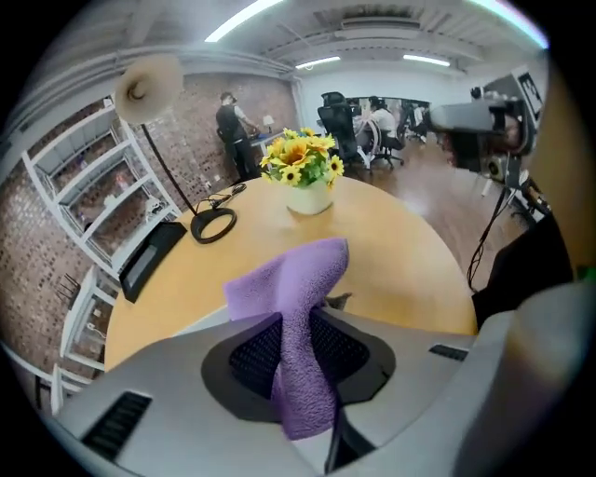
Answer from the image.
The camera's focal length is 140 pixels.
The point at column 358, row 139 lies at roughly 54.9 inches from the camera.
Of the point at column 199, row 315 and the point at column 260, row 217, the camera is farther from the point at column 260, row 217.
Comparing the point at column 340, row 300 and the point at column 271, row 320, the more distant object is the point at column 340, row 300.
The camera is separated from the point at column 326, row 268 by 4.2 inches.
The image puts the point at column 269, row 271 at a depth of 4.3 inches.
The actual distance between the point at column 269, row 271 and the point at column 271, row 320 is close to 1.5 inches.
